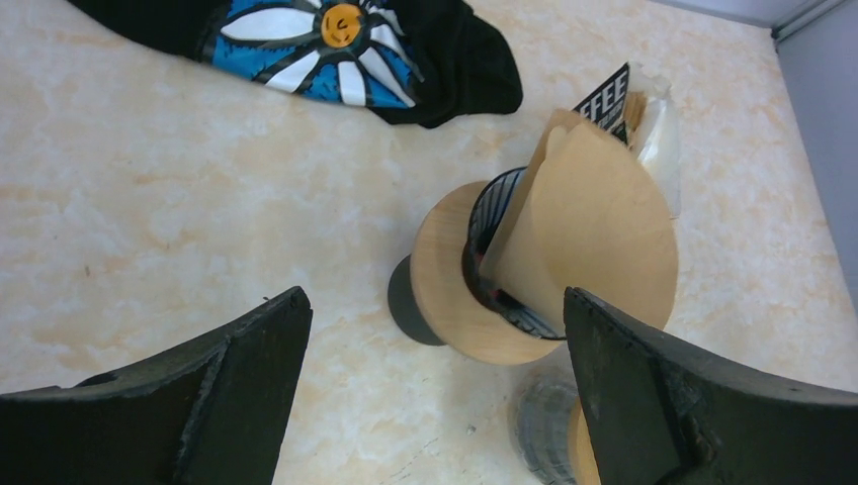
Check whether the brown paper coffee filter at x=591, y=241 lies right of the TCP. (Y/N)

Y

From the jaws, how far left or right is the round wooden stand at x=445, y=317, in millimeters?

6mm right, approximately.

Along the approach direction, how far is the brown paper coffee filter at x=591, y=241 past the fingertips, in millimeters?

53mm or so.

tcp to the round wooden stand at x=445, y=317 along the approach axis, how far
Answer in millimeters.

Estimated 52mm.

